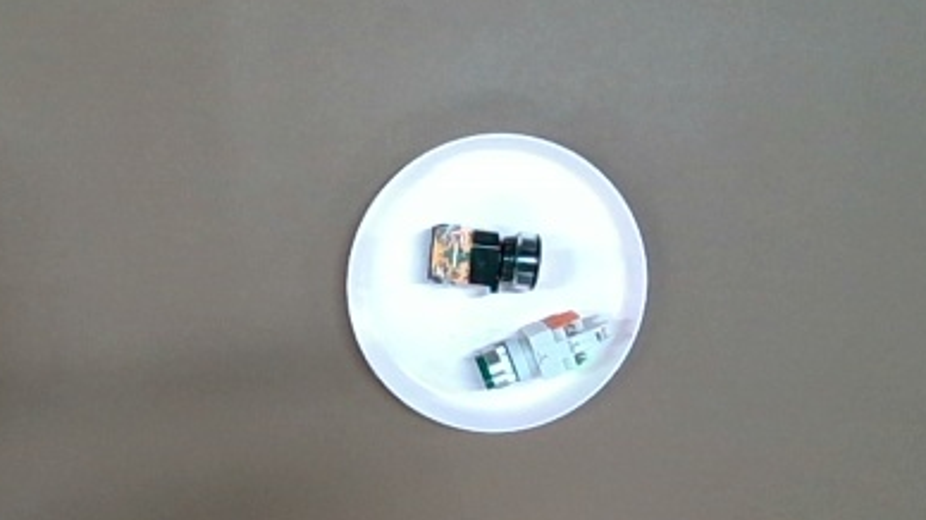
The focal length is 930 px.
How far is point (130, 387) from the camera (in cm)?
60.7
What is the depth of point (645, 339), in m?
0.589
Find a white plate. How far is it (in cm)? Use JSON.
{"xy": [507, 184], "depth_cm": 56.7}
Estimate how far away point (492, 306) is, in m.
0.583
